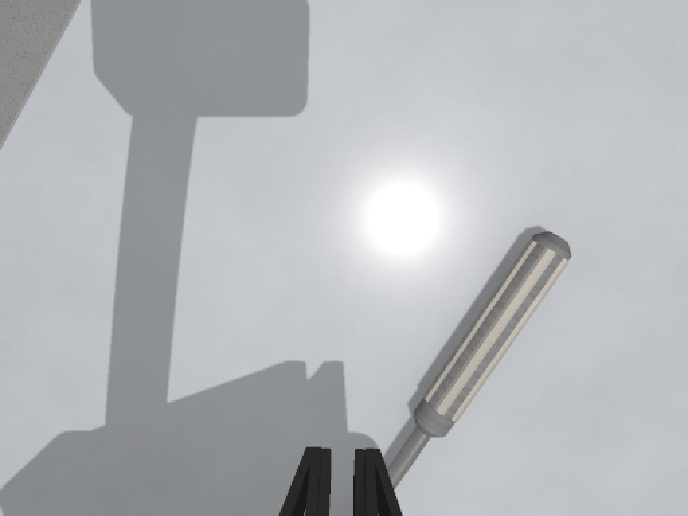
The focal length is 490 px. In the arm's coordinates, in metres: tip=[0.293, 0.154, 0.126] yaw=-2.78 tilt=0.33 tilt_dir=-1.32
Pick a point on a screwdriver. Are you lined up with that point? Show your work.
Screwdriver: at (484, 344)
Spot straight below the gripper: (339, 382)
Gap right in the picture ≈ 0.045 m
Gap up in the picture ≈ 0.019 m
Picture right, in the arm's axes = (cos(yaw), sin(yaw)) = (cos(-2.78), sin(-2.78)) = (-0.935, -0.354)
Picture up, in the arm's axes = (-sin(yaw), cos(yaw)) = (0.354, -0.935)
Move = gap right × picture right + gap up × picture up = 0.045 × (-0.935, -0.354) + 0.019 × (0.354, -0.935) = (-0.035, -0.034) m
Target = tip + move = (0.293, 0.154) + (-0.035, -0.034) = (0.258, 0.120) m
Length of the move = √((-0.035)² + (-0.034)²) = 0.049 m
Lined up (within 0.02 m)? 0.049 ≥ 0.02, so no
